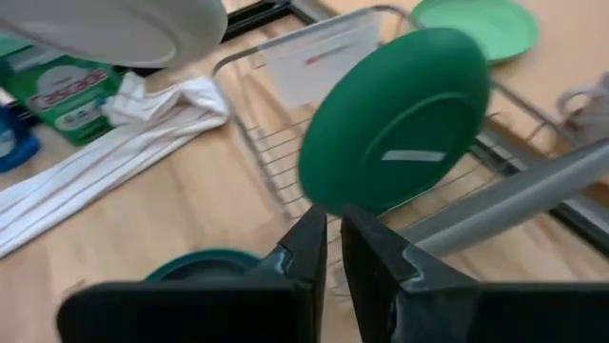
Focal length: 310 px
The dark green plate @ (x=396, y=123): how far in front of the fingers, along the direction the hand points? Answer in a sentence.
Along the tool axis, the dark green plate @ (x=396, y=123) sits beyond the tool tip by 18.4 cm.
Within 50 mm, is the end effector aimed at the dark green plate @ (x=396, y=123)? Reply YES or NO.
NO
